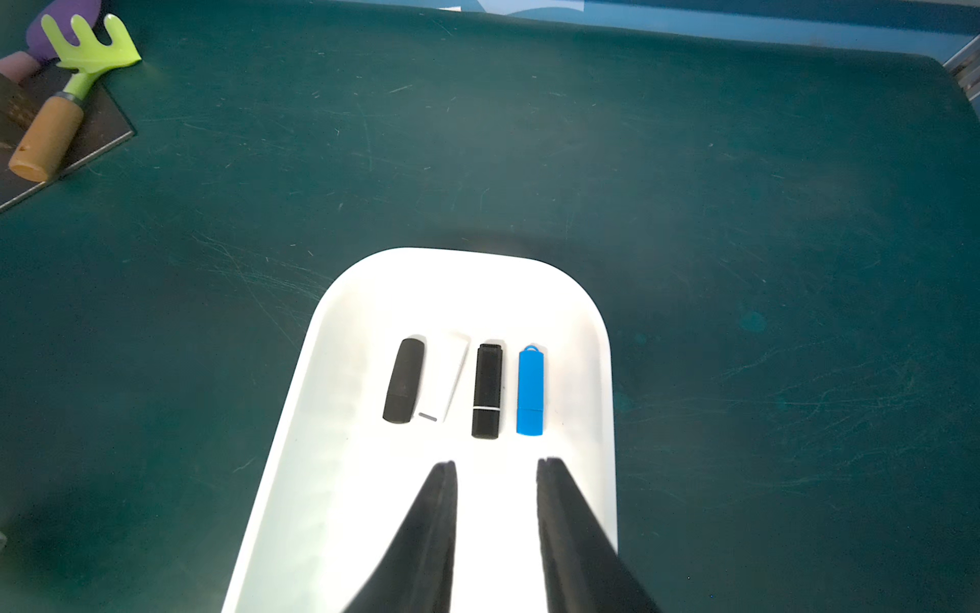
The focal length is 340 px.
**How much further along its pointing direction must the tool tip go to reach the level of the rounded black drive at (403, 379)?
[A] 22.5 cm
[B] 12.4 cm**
B

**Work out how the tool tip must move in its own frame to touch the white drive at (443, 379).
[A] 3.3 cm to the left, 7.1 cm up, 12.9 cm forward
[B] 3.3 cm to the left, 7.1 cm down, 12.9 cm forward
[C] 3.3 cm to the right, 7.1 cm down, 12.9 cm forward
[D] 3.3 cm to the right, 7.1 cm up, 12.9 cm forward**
B

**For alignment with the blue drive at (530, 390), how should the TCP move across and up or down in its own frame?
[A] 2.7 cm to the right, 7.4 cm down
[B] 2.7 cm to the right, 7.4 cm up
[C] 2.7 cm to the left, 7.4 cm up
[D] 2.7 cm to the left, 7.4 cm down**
A

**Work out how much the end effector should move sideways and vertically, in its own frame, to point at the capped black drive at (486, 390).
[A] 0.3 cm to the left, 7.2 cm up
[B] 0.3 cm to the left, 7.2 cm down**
B

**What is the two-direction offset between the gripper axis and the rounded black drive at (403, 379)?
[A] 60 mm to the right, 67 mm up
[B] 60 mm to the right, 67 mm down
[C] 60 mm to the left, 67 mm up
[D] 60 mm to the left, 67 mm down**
D

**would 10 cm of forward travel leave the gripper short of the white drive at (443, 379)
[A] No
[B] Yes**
B

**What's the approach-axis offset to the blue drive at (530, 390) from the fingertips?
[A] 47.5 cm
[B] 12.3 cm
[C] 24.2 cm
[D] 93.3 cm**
B

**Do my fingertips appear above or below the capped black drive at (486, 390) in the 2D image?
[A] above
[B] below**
B

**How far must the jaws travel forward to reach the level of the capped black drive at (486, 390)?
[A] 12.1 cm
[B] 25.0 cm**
A

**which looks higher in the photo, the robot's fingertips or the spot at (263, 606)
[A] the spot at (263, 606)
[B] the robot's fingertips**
B

